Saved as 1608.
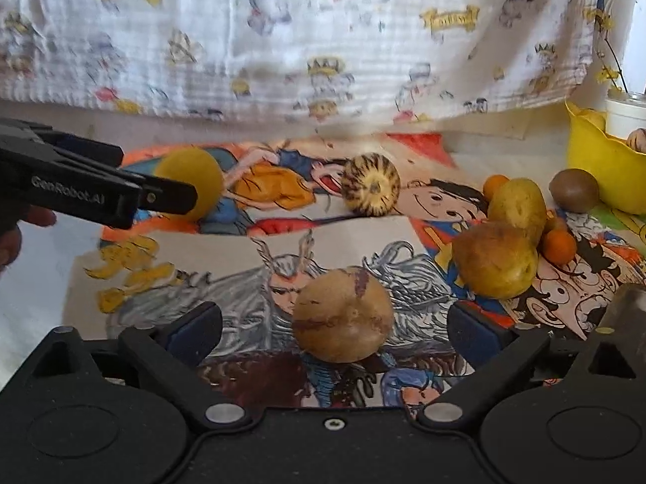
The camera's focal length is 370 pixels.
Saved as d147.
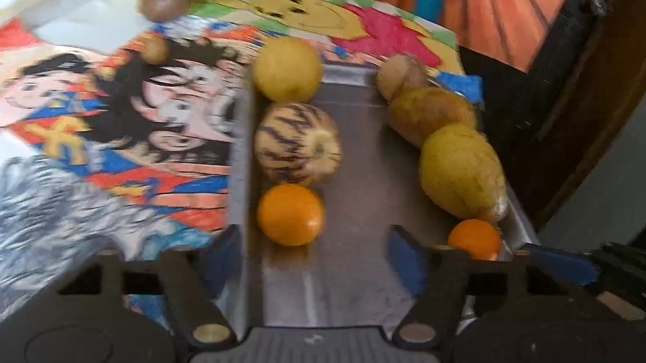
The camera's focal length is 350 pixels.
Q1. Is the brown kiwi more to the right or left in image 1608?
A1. Right

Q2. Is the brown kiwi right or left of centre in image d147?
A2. Left

